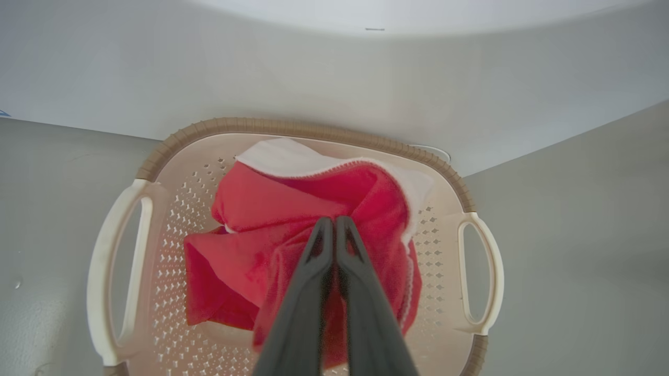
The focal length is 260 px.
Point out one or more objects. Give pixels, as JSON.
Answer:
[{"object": "cream basket", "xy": [445, 230]}]

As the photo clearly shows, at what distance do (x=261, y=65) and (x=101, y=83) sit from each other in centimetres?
13.8

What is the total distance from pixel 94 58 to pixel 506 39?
271 millimetres

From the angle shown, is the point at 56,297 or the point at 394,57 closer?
the point at 394,57

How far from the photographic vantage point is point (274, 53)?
0.16 meters

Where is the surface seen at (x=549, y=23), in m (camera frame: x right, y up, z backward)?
(0.118, 0.100, -0.132)

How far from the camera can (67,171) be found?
0.894 feet

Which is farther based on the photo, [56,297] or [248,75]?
[56,297]

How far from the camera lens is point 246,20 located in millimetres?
138

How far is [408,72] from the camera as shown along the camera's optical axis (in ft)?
0.58

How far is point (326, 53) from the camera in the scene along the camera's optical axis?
0.528 ft

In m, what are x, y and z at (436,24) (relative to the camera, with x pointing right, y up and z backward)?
(0.056, 0.100, -0.138)

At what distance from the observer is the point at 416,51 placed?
0.519ft

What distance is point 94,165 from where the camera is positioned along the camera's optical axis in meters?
0.28

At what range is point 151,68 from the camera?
6.90 inches

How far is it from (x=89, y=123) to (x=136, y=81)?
0.14 metres

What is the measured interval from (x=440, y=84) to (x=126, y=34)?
211mm
